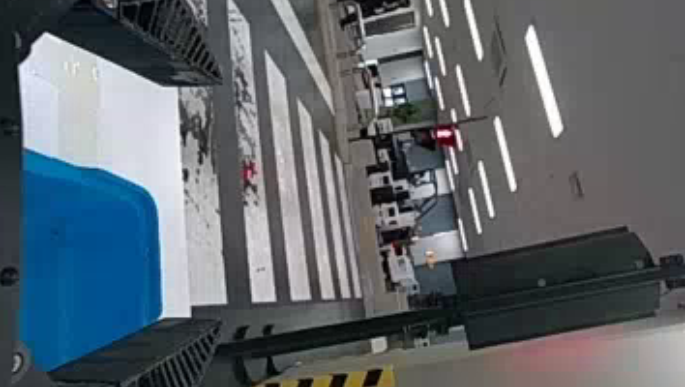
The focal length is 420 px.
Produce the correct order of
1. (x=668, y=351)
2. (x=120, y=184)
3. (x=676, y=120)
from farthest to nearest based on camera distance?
(x=676, y=120) > (x=668, y=351) > (x=120, y=184)

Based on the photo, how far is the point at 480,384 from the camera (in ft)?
6.730

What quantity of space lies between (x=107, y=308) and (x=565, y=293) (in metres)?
1.448

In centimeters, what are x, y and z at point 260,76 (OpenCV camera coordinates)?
(-67.3, -96.9, 354.8)

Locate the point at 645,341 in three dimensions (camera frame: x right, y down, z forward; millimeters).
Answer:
(1483, 727, 1926)

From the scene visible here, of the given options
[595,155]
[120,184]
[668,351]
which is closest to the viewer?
[120,184]

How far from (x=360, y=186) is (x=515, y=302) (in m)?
6.283

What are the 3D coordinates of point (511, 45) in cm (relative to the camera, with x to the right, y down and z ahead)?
(221.4, -193.7, 534.7)

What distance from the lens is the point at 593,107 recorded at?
11.197 feet

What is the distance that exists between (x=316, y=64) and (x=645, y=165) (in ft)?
15.261

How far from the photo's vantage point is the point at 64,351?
1.219 feet

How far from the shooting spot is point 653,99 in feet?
8.391

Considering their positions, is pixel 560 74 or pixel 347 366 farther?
pixel 560 74

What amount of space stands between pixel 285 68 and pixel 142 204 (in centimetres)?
425.2

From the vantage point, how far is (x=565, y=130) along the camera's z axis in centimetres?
410.0

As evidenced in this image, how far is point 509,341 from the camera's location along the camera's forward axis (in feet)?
5.079

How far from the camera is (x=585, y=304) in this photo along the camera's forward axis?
1.457m

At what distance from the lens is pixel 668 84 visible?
7.827ft

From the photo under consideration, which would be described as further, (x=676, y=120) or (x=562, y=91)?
(x=562, y=91)

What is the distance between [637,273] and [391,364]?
131.6cm

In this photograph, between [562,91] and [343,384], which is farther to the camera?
[562,91]

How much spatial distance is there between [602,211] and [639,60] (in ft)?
4.783

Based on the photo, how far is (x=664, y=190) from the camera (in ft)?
8.523
